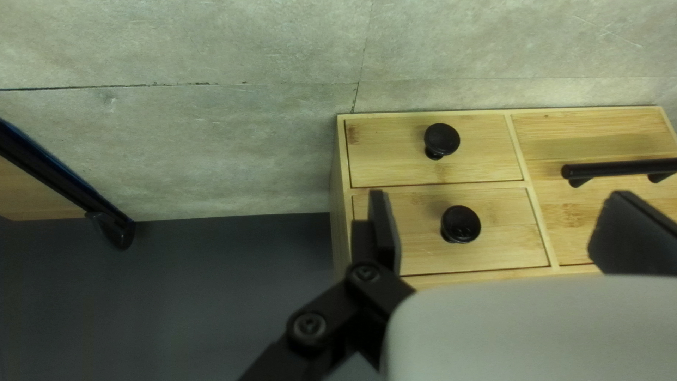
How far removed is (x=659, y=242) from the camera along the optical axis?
120mm

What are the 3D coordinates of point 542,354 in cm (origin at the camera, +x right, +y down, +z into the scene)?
(3.5, 2.8, 6.5)

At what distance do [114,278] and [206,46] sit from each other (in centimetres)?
44.3

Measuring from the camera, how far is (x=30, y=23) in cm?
24.0

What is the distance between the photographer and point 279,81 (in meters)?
0.31

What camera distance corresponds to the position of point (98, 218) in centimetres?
47.8

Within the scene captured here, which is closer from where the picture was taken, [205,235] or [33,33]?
[33,33]

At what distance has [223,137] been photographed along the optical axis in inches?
14.85

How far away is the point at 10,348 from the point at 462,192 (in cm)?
62.8

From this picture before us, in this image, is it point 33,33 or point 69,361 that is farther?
point 69,361

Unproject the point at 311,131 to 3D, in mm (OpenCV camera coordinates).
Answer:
(-28, -60, 377)

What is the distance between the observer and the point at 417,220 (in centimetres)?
30.7

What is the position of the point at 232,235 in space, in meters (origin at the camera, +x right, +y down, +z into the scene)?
(-0.167, 0.071, 0.592)

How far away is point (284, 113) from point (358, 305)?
0.27 meters

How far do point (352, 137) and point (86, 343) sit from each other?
488 millimetres

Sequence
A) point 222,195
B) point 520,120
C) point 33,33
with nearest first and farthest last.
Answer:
point 33,33 → point 520,120 → point 222,195

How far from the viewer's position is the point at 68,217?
53.5 cm

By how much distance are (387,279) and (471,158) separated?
0.862ft

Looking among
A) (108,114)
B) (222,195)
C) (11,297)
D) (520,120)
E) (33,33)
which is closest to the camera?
(33,33)

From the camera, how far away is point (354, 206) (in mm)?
312

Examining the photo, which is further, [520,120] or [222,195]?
[222,195]

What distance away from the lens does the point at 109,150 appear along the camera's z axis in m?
0.38

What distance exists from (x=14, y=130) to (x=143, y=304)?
1.009 feet
